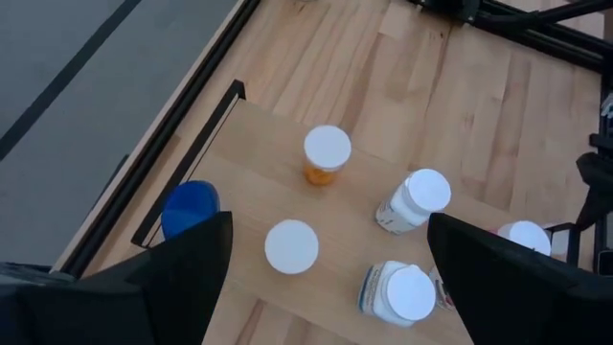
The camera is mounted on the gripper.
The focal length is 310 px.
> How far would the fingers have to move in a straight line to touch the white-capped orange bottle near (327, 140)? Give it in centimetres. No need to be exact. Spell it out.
Twenty centimetres.
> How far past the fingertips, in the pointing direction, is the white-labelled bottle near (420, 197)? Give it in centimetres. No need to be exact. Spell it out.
Sixteen centimetres.
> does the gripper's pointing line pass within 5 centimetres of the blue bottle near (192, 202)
No.
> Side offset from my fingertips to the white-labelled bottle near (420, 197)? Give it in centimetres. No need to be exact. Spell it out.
Right by nine centimetres.
